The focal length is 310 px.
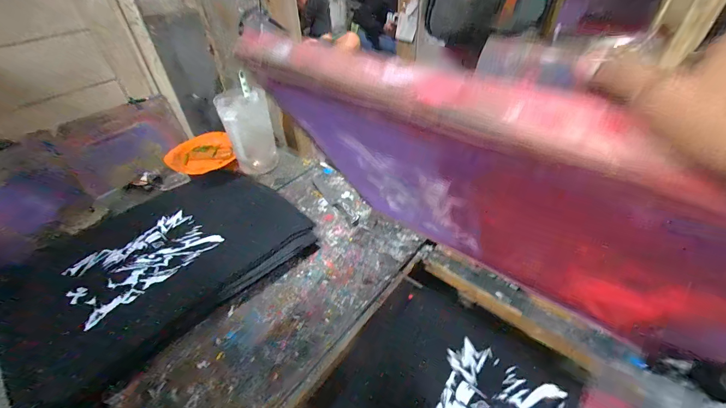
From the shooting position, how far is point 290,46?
0.865 m

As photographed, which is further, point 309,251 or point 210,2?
point 210,2

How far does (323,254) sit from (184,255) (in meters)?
0.288

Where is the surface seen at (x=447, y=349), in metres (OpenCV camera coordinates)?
(0.144, 0.248, 0.529)

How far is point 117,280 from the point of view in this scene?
1.977 ft

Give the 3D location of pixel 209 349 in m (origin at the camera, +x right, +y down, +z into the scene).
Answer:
(-0.272, 0.257, 0.548)

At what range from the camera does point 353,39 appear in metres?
2.084

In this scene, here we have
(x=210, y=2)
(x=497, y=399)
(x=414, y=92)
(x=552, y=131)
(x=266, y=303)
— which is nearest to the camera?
(x=552, y=131)

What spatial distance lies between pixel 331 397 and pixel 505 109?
49.0 cm

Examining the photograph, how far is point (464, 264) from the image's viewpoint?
2.148 feet

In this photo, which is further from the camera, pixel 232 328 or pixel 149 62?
pixel 149 62

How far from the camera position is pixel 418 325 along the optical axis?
22.18 inches

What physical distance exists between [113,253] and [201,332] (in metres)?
0.271

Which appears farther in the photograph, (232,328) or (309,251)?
(309,251)

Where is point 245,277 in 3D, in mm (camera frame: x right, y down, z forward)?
(-245, 154, 645)

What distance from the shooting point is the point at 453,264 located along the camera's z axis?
26.08 inches

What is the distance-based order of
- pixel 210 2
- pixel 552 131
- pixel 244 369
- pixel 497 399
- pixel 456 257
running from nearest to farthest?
pixel 552 131
pixel 497 399
pixel 244 369
pixel 456 257
pixel 210 2

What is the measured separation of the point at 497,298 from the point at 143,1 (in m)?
2.493

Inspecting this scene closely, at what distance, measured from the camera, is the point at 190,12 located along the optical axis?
152.0 centimetres

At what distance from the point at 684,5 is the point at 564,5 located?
14.1 cm

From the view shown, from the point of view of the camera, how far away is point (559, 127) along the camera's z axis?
18.5 centimetres

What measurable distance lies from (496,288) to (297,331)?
39.4 cm

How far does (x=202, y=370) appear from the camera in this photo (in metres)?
0.520
